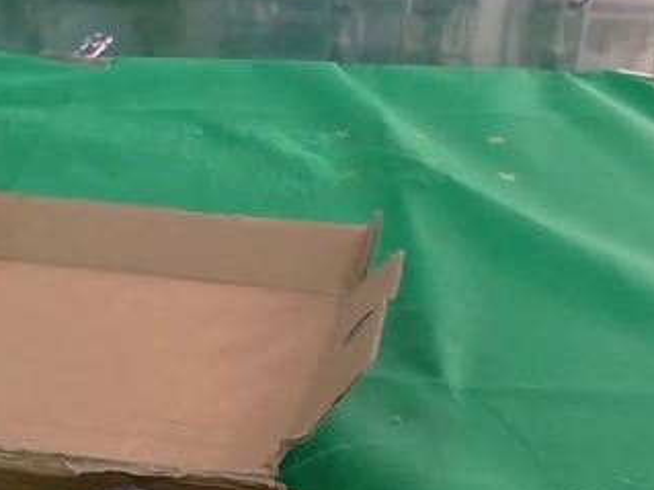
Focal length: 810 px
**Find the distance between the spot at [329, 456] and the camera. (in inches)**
12.7 inches.

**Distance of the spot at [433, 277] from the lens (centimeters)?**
43.2 centimeters.

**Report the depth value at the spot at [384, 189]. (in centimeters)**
51.4 centimeters.

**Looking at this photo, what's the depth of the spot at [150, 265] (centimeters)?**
43.1 centimeters.

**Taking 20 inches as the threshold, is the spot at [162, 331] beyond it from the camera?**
No.

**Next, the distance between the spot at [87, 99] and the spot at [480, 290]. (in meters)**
0.374 meters.

